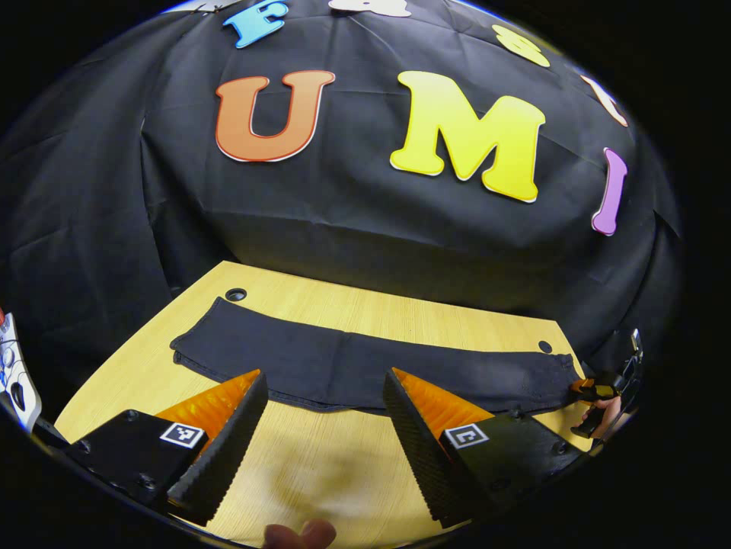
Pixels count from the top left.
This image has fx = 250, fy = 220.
What's the z-distance of the table @ (319, 464) from the camera?
A. 22 centimeters B. 56 centimeters C. 35 centimeters D. 14 centimeters
A.
Distance between the jeans @ (372, 369) and the table @ (319, 464) please
A. 21 centimeters B. 10 centimeters
A.
What's the depth of the point at (442, 291) in this frame?
A. 42 centimeters B. 28 centimeters C. 64 centimeters
C.
If I'm looking through this camera, how far away is the point at (343, 275)?
A. 64 centimeters B. 225 centimeters C. 34 centimeters D. 120 centimeters
A.
More than 77 centimeters between the camera and the jeans @ (372, 369)?
A. Yes B. No
B.
What depth would a depth sensor at the camera report for the point at (208, 251)?
A. 64 centimeters B. 33 centimeters
A.
I want to know how far the point at (464, 224) is from the camera.
A. 92 centimeters B. 51 centimeters
B.
Report the depth value at the point at (212, 136).
A. 77 centimeters B. 43 centimeters
B.
